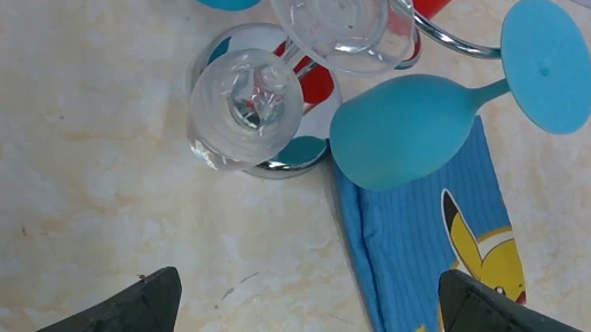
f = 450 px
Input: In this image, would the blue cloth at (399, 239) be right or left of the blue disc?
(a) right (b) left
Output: b
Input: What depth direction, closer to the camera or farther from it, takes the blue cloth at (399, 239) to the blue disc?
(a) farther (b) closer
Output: b
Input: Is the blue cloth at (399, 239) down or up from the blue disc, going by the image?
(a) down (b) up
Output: a
